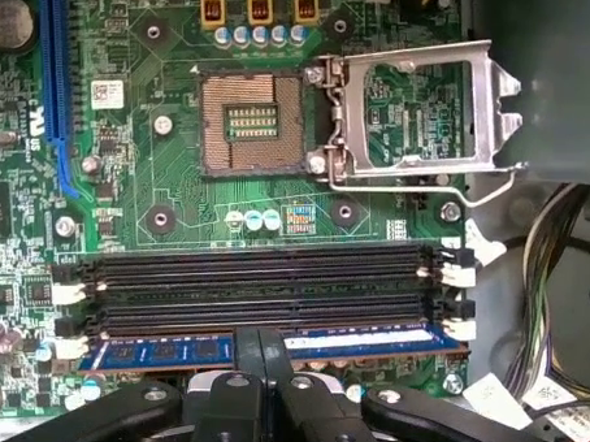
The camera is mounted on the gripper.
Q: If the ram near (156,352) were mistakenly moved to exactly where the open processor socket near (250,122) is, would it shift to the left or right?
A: right
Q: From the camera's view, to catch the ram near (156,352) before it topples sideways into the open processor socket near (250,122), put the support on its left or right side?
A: right
